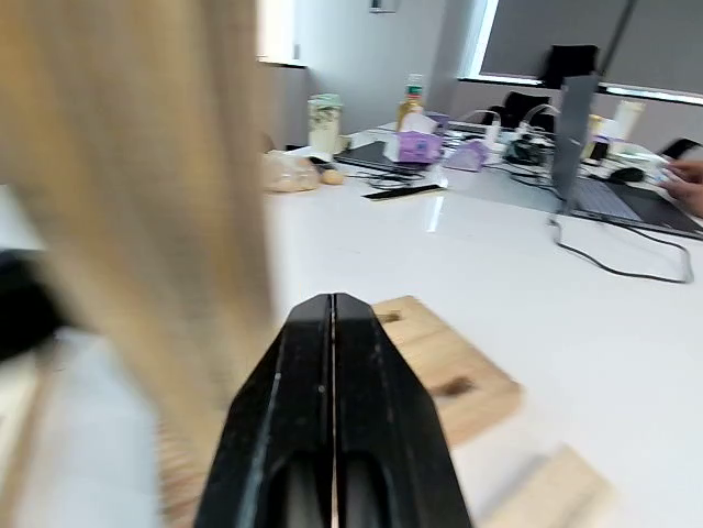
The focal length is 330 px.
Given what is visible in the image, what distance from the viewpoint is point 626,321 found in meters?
0.36

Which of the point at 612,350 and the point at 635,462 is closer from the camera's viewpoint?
the point at 635,462

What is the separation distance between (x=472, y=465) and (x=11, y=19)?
0.27 m

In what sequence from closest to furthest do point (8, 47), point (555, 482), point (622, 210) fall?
point (8, 47), point (555, 482), point (622, 210)

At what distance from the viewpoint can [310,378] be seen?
63mm

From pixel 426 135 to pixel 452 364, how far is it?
75.1 cm

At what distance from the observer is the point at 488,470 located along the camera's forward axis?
0.21 meters

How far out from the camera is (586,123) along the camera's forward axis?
0.58 m

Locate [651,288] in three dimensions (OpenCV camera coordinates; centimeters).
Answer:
(39.9, 0.7, 42.8)

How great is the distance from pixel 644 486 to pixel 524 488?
8.2 centimetres

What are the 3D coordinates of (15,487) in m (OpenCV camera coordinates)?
(-0.173, 0.109, 0.171)

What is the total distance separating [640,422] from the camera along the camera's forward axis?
0.25 meters

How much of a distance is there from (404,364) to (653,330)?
428 millimetres

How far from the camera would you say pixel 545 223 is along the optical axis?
1.981 feet

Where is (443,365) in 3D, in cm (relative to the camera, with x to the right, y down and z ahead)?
(6.9, 5.7, 22.8)

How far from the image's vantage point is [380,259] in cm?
44.5

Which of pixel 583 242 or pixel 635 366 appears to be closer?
pixel 635 366

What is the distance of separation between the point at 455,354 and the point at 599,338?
20.3 cm

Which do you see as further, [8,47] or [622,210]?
[622,210]

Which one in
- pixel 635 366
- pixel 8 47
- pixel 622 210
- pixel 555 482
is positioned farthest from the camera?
pixel 622 210

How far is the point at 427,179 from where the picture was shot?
0.80 m

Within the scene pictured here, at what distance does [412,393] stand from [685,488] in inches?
10.97

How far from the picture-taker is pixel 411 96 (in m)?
0.92
